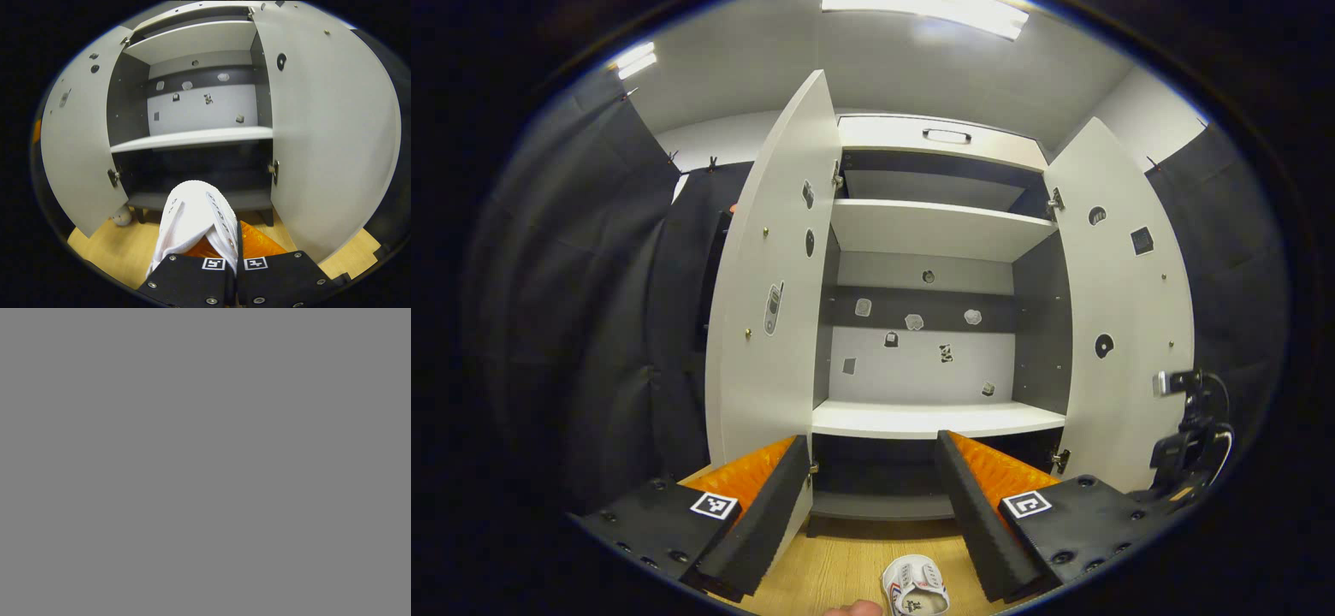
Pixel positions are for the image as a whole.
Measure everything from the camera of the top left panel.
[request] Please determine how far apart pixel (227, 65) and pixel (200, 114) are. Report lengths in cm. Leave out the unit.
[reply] 28.1
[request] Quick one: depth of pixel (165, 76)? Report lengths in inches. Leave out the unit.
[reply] 20.8
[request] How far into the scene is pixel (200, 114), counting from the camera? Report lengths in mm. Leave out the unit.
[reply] 564
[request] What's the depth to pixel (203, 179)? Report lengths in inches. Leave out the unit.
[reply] 19.5
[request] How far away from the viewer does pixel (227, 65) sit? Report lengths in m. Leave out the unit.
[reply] 0.478
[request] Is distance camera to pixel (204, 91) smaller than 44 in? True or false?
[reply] true
